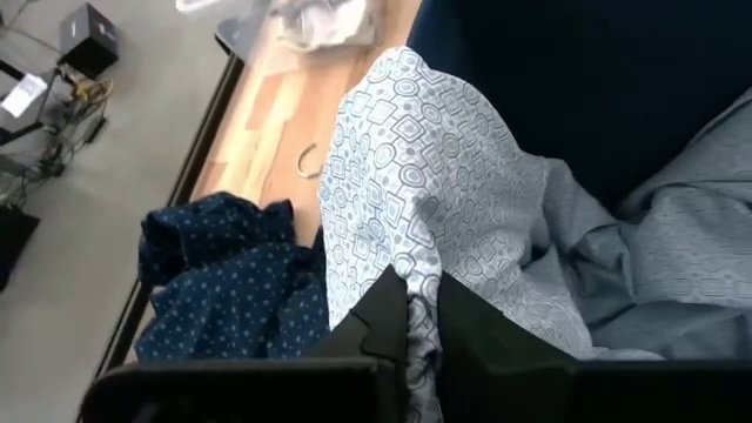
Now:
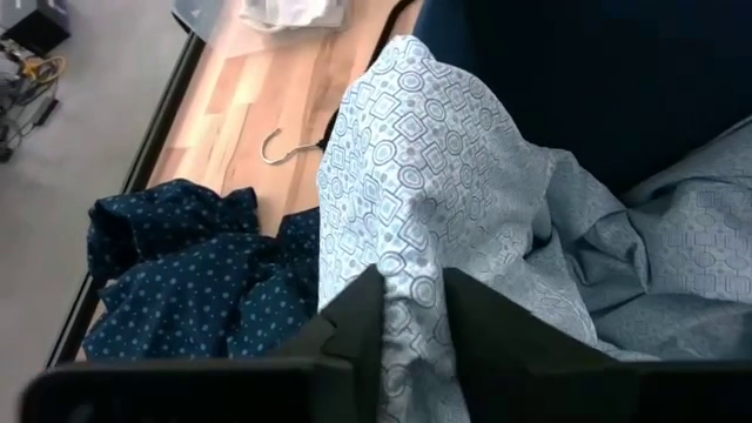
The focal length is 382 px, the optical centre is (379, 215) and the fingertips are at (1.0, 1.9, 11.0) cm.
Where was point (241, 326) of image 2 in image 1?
[280, 332]
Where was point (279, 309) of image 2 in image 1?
[316, 317]
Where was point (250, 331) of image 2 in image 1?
[289, 338]
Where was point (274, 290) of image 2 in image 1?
[312, 298]
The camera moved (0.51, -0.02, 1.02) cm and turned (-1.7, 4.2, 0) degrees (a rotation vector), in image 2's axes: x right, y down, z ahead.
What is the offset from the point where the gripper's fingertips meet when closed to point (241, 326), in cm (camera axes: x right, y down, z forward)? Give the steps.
In image 1: (280, 332)
Lens distortion: small
Without the rotation = (280, 332) rotated by (1.7, -4.2, 0) degrees = (250, 322)
Disparity in x = 250 − 241 = 9 px, too small to triangulate
Depth ≈ 32.8 cm
Right of the camera = (x − centre x) × depth / focal length = (241 − 379) × 32.8 / 382 = -11.8 cm
Down from the camera = (y − centre y) × depth / focal length = (326 − 215) × 32.8 / 382 = 9.5 cm
Offset = (right, down, depth) − fingertips = (-11.8, 9.5, 32.8) − (1.0, 1.9, 11.0) = (-12.8, 7.6, 21.8) cm
Is that point where the fingertips would close? no
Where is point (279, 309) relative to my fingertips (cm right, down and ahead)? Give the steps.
In image 1: (316, 317)
Lens distortion: small
Without the rotation = (316, 317) rotated by (1.7, -4.2, 0) degrees = (287, 306)
Disparity in x = 287 − 279 = 8 px, too small to triangulate
Depth ≈ 31.4 cm
Right of the camera = (x − centre x) × depth / focal length = (279 − 379) × 31.4 / 382 = -8.2 cm
Down from the camera = (y − centre y) × depth / focal length = (309 − 215) × 31.4 / 382 = 7.7 cm
Offset = (right, down, depth) − fingertips = (-8.2, 7.7, 31.4) − (1.0, 1.9, 11.0) = (-9.2, 5.8, 20.4) cm
Is that point where the fingertips would close? no
